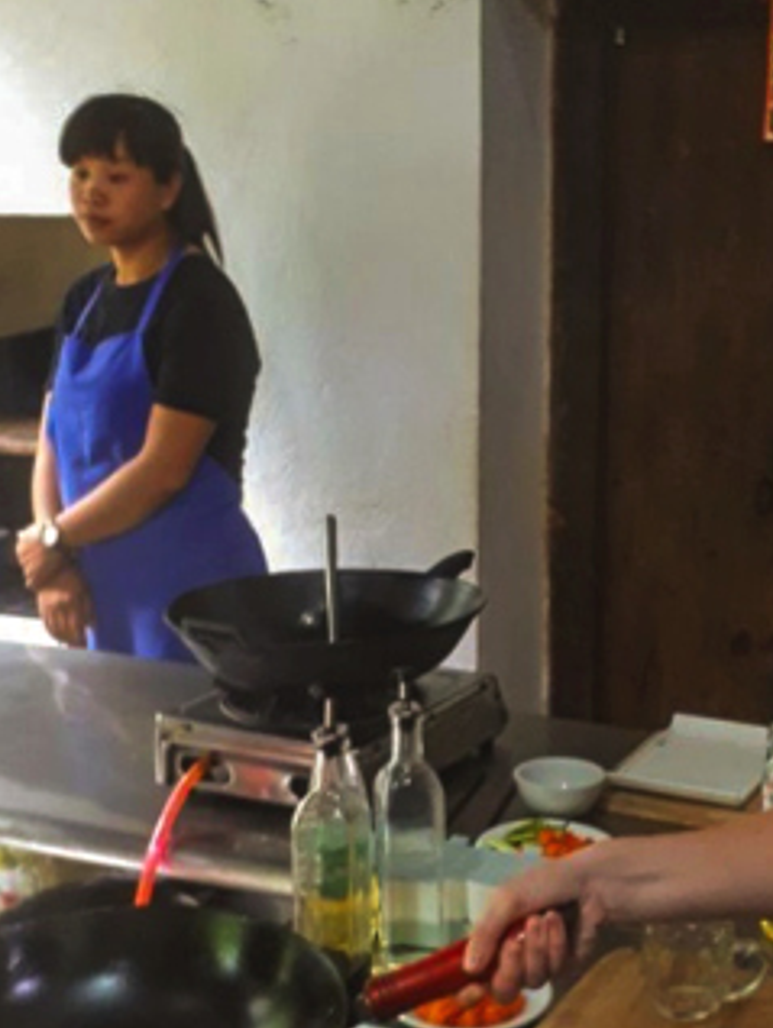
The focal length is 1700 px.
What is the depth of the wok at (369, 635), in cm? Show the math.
Endpoints: (168, 619), (482, 611)
Actual size ≈ 39.1 cm
Size in the image = sqrt((482 - 168)^2 + (619 - 611)^2) = 314 px
Distance = focal length * actual size / size in the image = 1700 * 39.1 / 314 = 211.7 cm
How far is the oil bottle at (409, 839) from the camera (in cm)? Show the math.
Endpoints: (407, 684), (407, 957)
Actual size ≈ 28.1 cm
Size in the image = 957 - 684 = 273 px
Distance = focal length * actual size / size in the image = 1700 * 28.1 / 273 = 175.0 cm
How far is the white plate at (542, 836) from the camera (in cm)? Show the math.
Endpoints: (475, 844), (608, 834)
Actual size ≈ 15.6 cm
Size in the image = sqrt((608 - 475)^2 + (844 - 834)^2) = 133 px
Distance = focal length * actual size / size in the image = 1700 * 15.6 / 133 = 199.4 cm
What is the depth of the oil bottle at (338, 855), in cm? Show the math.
Endpoints: (329, 706), (329, 955)
Actual size ≈ 24.2 cm
Size in the image = 955 - 706 = 249 px
Distance = focal length * actual size / size in the image = 1700 * 24.2 / 249 = 165.2 cm
